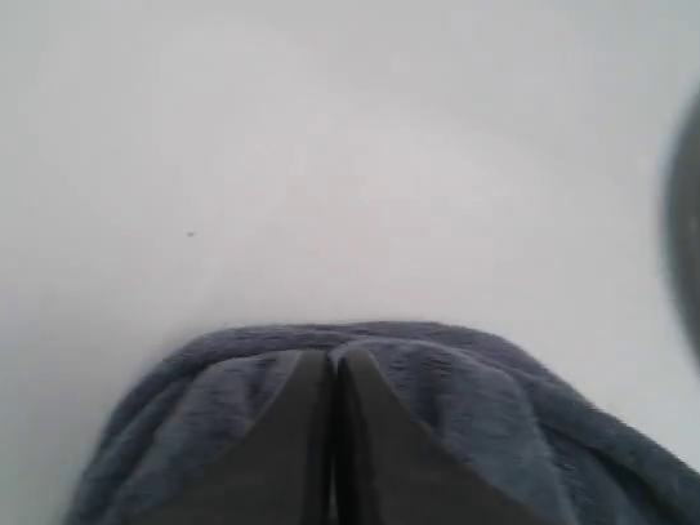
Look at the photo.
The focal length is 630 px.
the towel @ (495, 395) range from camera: 16.8 cm.
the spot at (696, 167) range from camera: 26.9 cm.
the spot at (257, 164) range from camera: 29.6 cm.
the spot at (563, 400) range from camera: 22.2 cm.
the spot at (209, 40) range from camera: 31.6 cm.
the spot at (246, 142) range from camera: 29.9 cm.
